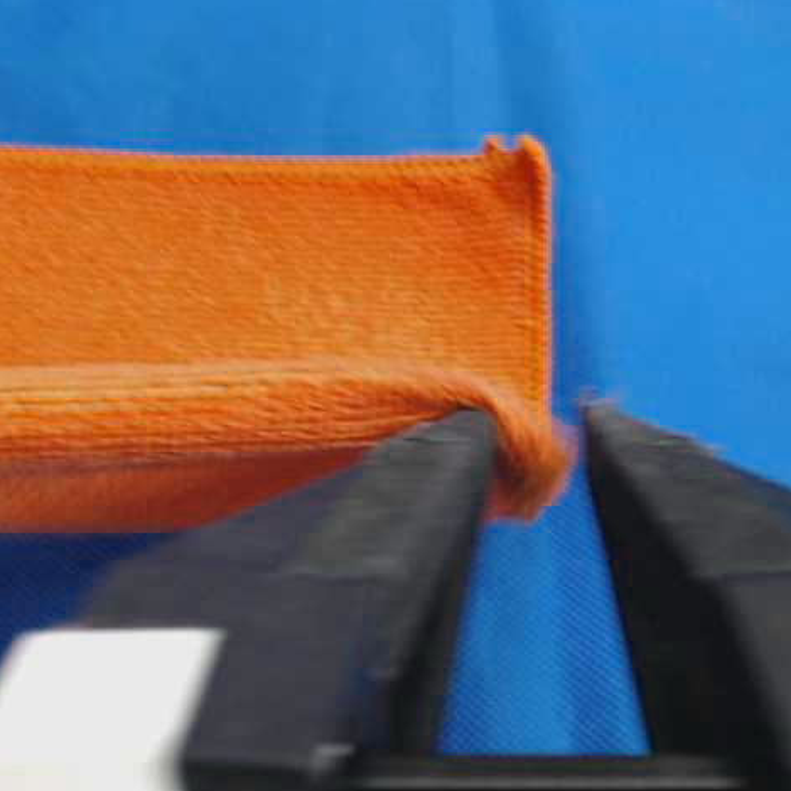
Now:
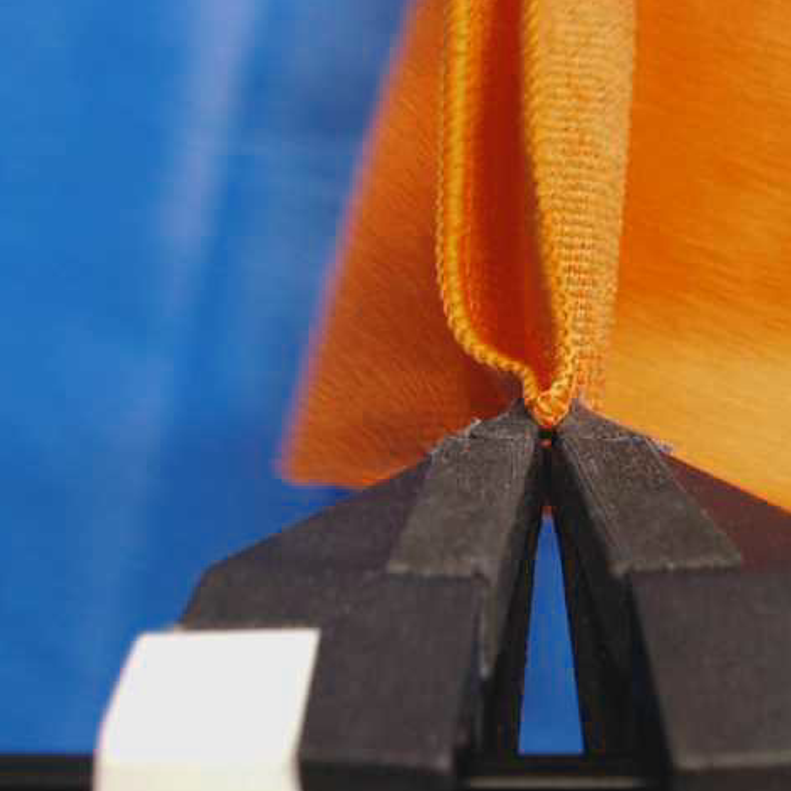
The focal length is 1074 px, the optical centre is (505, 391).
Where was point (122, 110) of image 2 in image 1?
out of view
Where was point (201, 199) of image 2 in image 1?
out of view
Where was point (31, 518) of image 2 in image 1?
out of view
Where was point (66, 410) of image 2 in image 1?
out of view
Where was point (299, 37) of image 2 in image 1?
out of view
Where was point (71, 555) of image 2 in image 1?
out of view
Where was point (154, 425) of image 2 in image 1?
out of view
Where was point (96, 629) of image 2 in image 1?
out of view
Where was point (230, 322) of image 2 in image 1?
out of view
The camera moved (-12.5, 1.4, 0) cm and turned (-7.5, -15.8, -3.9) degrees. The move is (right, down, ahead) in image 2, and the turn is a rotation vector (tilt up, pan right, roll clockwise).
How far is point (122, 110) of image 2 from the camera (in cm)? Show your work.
In image 1: out of view, so can't triangulate
Depth ≈ 26.8 cm
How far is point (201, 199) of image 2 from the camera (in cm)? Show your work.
In image 1: out of view, so can't triangulate
Depth ≈ 25.7 cm
